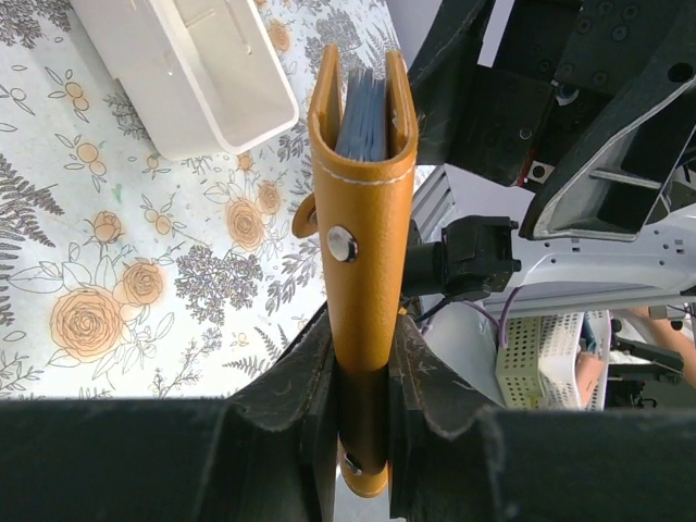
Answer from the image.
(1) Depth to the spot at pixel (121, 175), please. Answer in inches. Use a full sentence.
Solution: From the viewpoint of this photo, the spot at pixel (121, 175) is 11.6 inches away.
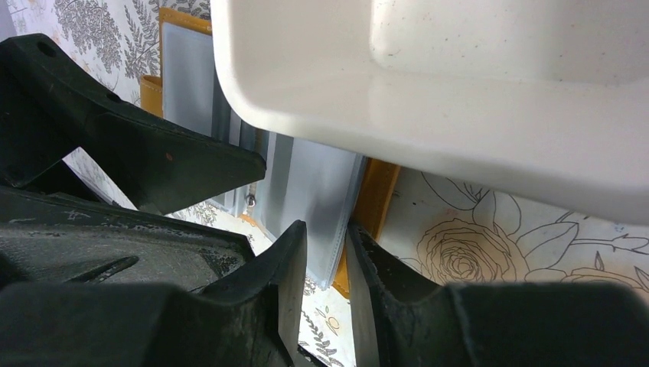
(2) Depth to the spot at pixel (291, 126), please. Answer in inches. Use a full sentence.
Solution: From the viewpoint of this photo, the spot at pixel (291, 126) is 2.9 inches away.
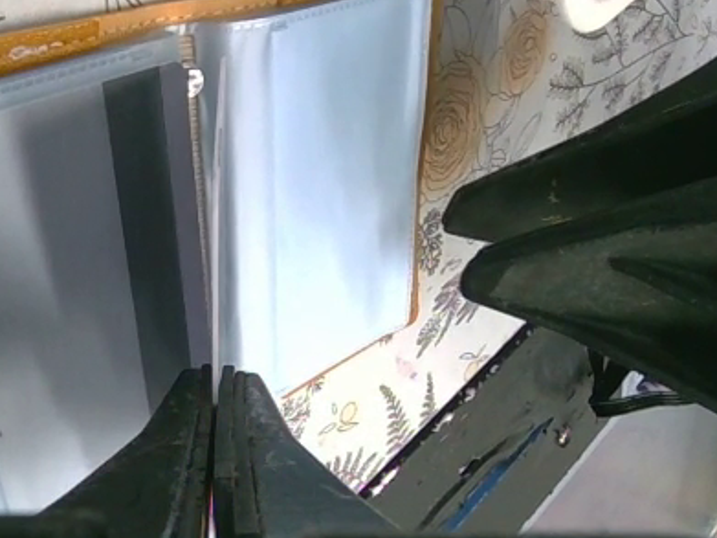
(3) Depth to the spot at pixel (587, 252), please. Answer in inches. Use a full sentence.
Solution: From the viewpoint of this photo, the spot at pixel (587, 252) is 7.5 inches away.
